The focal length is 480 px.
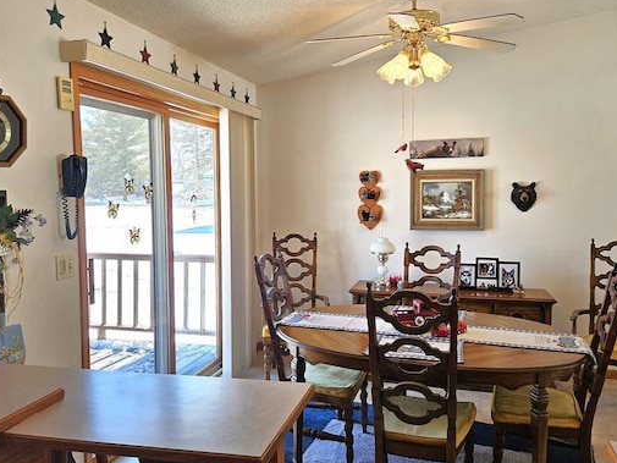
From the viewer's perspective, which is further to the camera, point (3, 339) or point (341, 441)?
point (341, 441)

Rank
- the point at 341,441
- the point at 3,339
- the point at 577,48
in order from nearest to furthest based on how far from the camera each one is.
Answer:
the point at 3,339, the point at 341,441, the point at 577,48

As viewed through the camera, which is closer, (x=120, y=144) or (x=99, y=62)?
(x=99, y=62)

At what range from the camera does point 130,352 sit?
314cm

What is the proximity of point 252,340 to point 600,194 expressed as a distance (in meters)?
3.17

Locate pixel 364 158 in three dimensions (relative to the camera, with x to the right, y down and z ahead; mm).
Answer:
(504, -655, 4280)

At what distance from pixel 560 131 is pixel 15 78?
12.0 feet

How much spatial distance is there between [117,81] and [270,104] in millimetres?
1973

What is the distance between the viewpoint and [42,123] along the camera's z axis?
2202 mm

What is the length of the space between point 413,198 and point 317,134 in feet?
3.47

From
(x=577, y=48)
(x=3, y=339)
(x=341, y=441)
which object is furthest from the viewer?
(x=577, y=48)

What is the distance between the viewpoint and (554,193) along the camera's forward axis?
3820mm

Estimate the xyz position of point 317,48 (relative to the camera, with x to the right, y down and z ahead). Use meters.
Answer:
(0.07, -1.38, 3.62)

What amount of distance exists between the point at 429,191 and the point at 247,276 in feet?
5.70

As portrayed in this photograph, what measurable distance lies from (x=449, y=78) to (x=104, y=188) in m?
2.82

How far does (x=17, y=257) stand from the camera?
211cm

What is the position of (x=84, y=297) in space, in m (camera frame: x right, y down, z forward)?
(-1.10, 0.32, 2.49)

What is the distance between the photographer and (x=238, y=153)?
3989 mm

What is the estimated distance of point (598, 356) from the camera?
243 centimetres

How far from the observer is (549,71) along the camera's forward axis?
3.77 metres

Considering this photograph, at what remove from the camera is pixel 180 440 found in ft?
4.25

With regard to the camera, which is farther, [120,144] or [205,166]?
[205,166]

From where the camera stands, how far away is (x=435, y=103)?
4.05 metres
